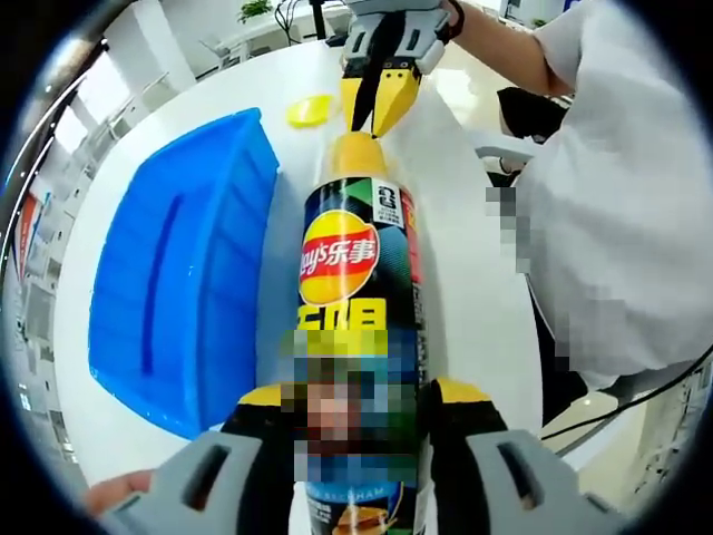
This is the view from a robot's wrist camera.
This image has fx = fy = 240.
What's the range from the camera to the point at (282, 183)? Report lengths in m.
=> The point at (282, 183) sits about 0.201 m away.
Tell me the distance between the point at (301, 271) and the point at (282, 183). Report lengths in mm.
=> Roughly 133 mm.
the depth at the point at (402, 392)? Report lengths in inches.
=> The point at (402, 392) sits about 3.2 in away.
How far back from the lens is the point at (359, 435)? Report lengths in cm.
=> Close to 7.1 cm.
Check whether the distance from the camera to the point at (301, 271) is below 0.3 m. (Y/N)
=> Y
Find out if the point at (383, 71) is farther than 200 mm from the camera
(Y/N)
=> N
